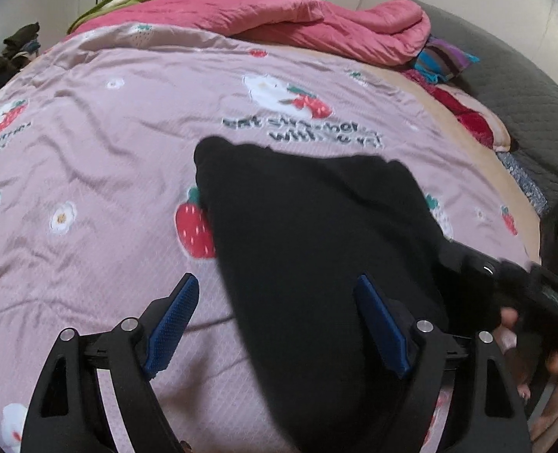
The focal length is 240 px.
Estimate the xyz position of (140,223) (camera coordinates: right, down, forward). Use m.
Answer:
(-0.116, -0.002, 0.175)

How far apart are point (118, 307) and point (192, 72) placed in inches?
15.10

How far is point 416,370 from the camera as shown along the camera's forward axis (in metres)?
0.052

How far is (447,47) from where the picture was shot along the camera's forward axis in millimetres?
748

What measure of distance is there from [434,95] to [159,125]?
1158 millimetres

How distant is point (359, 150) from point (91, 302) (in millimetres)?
346

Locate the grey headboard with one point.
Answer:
(527, 98)

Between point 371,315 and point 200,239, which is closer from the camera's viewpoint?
point 371,315

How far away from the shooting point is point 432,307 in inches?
5.59

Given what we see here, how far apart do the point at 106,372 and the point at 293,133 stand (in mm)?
318

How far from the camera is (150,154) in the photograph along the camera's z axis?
8.49 inches

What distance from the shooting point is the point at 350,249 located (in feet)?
0.521

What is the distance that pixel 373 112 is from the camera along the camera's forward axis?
40.2cm

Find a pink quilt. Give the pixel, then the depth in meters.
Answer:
(296,21), 0.604 meters

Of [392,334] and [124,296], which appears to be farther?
[124,296]

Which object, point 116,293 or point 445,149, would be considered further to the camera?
point 445,149

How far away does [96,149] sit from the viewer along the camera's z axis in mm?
196

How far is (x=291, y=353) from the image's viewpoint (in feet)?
0.395

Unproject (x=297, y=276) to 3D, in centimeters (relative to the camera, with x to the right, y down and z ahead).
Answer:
(1.2, 3.1, 14.5)

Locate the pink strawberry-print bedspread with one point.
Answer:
[102, 155]

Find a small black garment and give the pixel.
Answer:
[315, 240]
